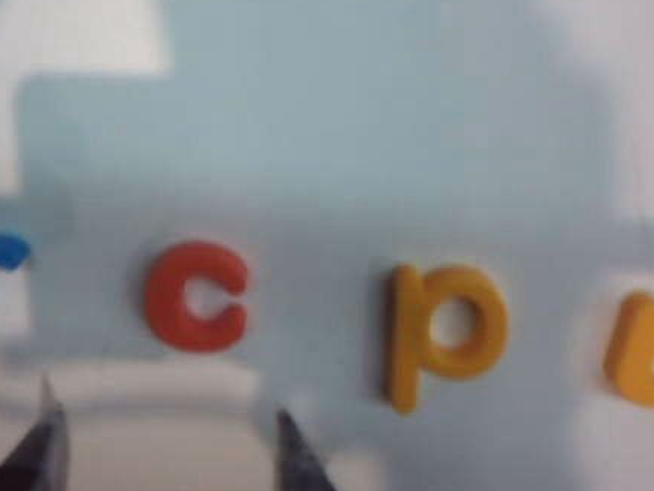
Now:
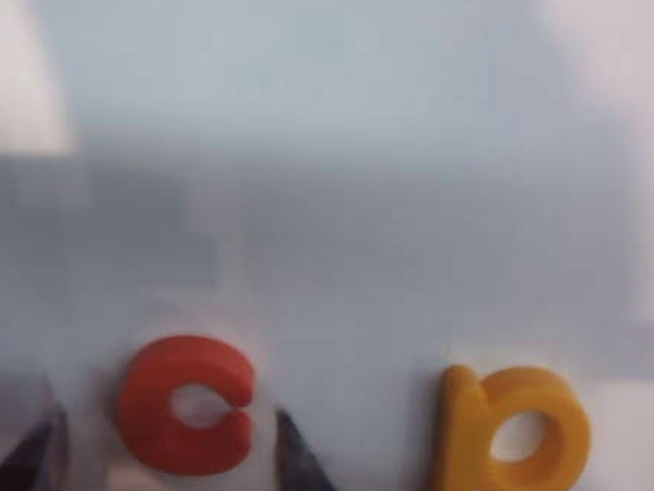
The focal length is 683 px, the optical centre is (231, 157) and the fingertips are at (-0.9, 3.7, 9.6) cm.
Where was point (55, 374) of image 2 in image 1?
[100, 270]
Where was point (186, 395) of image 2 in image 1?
[196, 289]
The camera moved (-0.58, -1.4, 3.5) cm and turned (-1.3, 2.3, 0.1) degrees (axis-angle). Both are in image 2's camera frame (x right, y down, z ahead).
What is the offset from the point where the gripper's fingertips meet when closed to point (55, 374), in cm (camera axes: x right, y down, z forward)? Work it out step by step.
In image 1: (100, 270)
Lens distortion: small
Corrected for the turn = (100, 270) rotated by (1.3, -2.3, -0.1) degrees = (72, 255)
Shift in y = 255 - 374 = -119 px
Pixels from centre = 255 - 157 = 98 px
Depth = (focal length · move down - pixels from centre · move ahead) / shift = (683 · (-1.4) - 98 · 3.5) / (-119) = (-956.2 - 343) / (-119) = -1299.2 / (-119) = 10.9 cm
Right of the camera = (x - centre x) · depth / focal length = (55 - 231) · 10.9 / 683 = -2.8 cm
Down from the camera = (y - centre y) · depth / focal length = (374 - 157) · 10.9 / 683 = 3.5 cm
Offset = (right, down, depth) - fingertips = (-2.8, 3.5, 10.9) - (-0.9, 3.7, 9.6) = (-1.9, -0.2, 1.3) cm
Between the fingers? maybe
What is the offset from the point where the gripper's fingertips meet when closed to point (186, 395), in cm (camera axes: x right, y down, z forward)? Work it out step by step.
In image 1: (196, 289)
Lens distortion: small
Corrected for the turn = (196, 289) rotated by (1.3, -2.3, -0.1) degrees = (169, 273)
Shift in y = 273 - 395 = -122 px
Pixels from centre = 273 - 157 = 116 px
Depth = (focal length · move down - pixels from centre · move ahead) / shift = (683 · (-1.4) - 116 · 3.5) / (-122) = (-956.2 - 406) / (-122) = -1362.2 / (-122) = 11.2 cm
Right of the camera = (x - centre x) · depth / focal length = (186 - 231) · 11.2 / 683 = -0.7 cm
Down from the camera = (y - centre y) · depth / focal length = (395 - 157) · 11.2 / 683 = 3.9 cm
Offset = (right, down, depth) - fingertips = (-0.7, 3.9, 11.2) - (-0.9, 3.7, 9.6) = (0.2, 0.2, 1.6) cm
Between the fingers? maybe
